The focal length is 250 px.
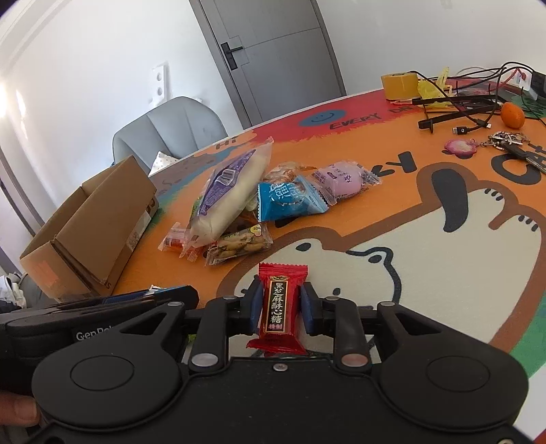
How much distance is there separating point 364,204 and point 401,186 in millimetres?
44

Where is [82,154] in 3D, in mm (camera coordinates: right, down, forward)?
(-1821, -653, 1753)

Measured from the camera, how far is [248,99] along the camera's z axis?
178.4cm

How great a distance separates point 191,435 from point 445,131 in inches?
15.31

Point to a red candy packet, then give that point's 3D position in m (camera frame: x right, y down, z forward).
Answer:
[279, 307], at (-0.001, 0.040, 0.120)

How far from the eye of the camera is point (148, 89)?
5.221 feet

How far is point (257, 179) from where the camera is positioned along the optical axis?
256 millimetres

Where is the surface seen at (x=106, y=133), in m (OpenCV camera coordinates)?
(-1.490, -0.790, 1.710)

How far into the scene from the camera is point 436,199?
0.644 ft

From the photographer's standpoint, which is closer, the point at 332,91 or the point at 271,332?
the point at 271,332

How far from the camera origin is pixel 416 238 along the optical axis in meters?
0.17

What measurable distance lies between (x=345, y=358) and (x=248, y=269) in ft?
0.52

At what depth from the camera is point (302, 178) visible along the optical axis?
243 mm

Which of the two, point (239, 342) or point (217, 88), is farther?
point (217, 88)

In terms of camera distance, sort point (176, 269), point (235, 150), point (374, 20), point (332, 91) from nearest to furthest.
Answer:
point (176, 269) → point (235, 150) → point (374, 20) → point (332, 91)

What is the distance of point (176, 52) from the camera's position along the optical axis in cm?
146.4

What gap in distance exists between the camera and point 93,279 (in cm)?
22.3

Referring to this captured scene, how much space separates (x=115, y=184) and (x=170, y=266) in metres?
0.15
